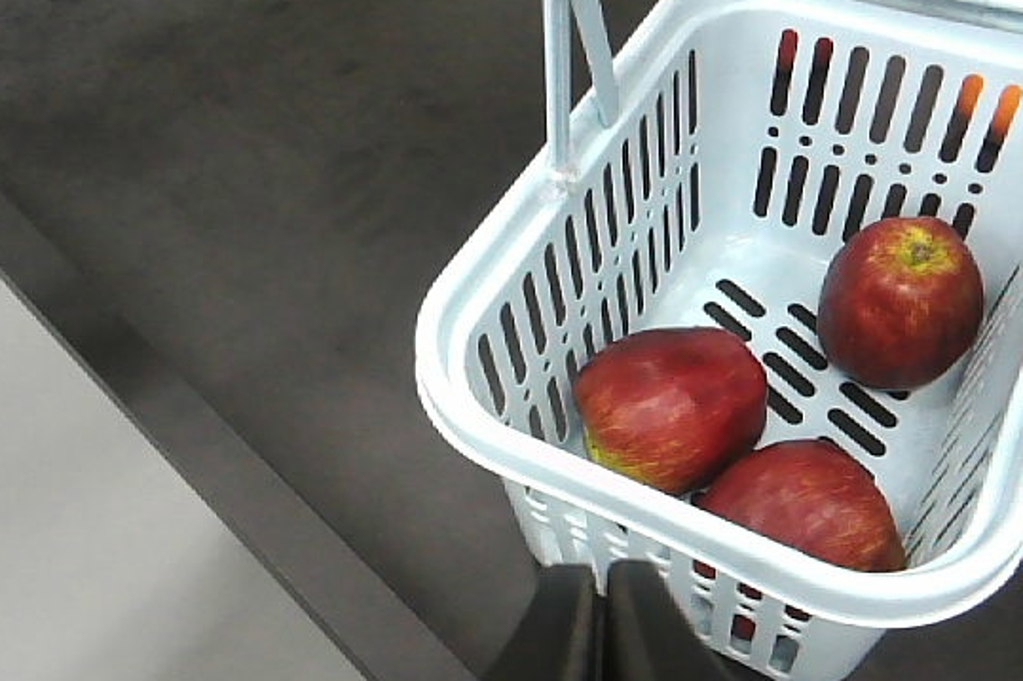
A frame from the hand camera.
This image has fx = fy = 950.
Prompt: If you stuck a marker halfway between the basket handle and the apple, which side of the marker would the basket handle be on, right or left?
Response: left

Prompt: Cropping away the half of the image without the apple, which half would be kept, right or left?
Response: right

Prompt: After rotating the image 180 degrees, would the apple be shown lower than the basket handle?
Response: no

Prompt: Sweeping a ruler's edge bottom-to-top across the picture, which object does it meet first, the basket handle or the apple?
Response: the apple

